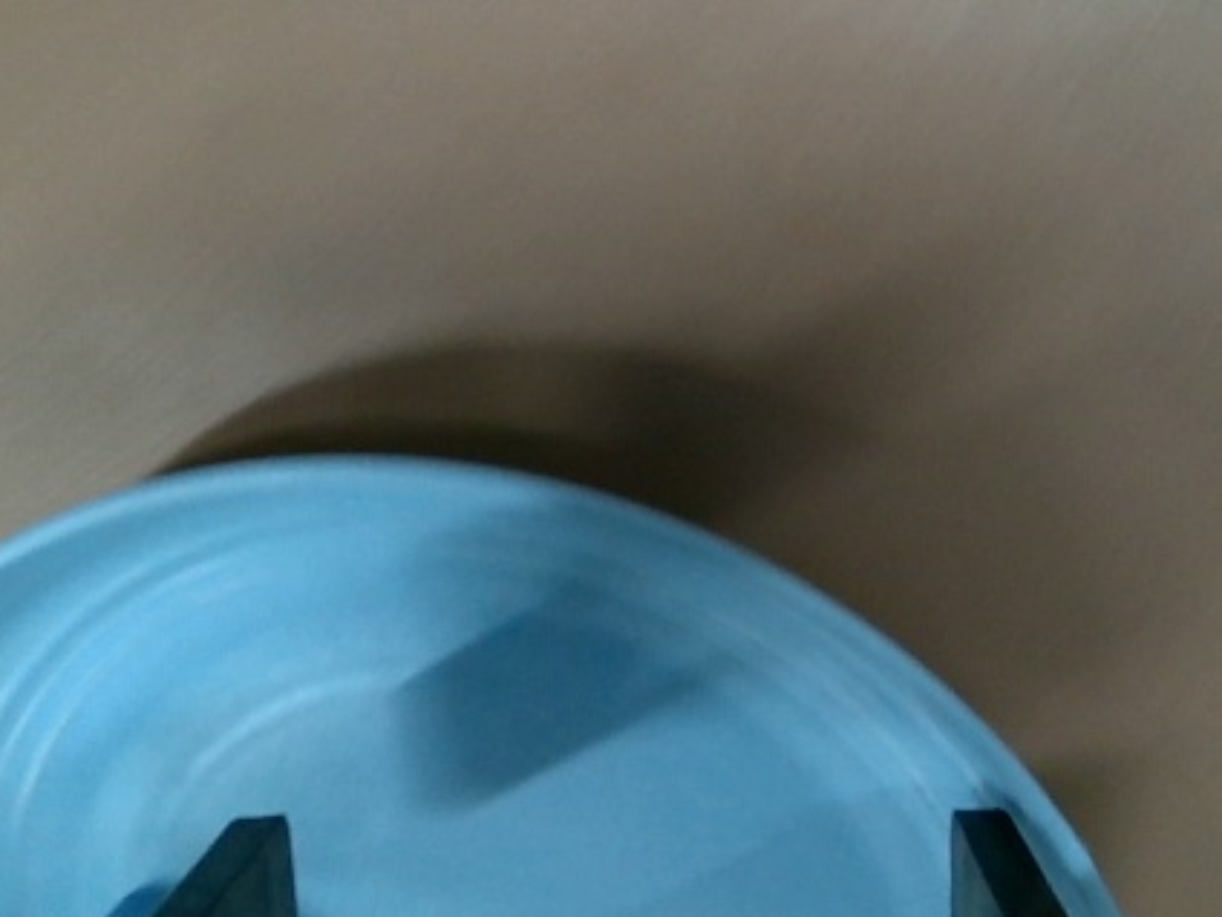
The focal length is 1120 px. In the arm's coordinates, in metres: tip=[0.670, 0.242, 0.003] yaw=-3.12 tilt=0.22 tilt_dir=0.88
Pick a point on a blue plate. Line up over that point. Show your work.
Blue plate: at (609, 780)
Spot straight below the gripper: (627, 828)
Error right in the picture ≈ -0.002 m
Error up in the picture ≈ 0.009 m
Picture right, in the arm's axes = (cos(yaw), sin(yaw)) = (cos(-3.12), sin(-3.12)) = (-1.000, -0.022)
Picture up, in the arm's axes = (-sin(yaw), cos(yaw)) = (0.022, -1.000)
Move = error right × picture right + error up × picture up = -0.002 × (-1.000, -0.022) + 0.009 × (0.022, -1.000) = (0.002, -0.009) m
New position = tip + move = (0.670, 0.242) + (0.002, -0.009) = (0.672, 0.233) m
Distance to move = √(0.002² + (-0.009)²) = 0.009 m
Already lined up (within 0.02 m)? 0.009 < 0.02, so yes
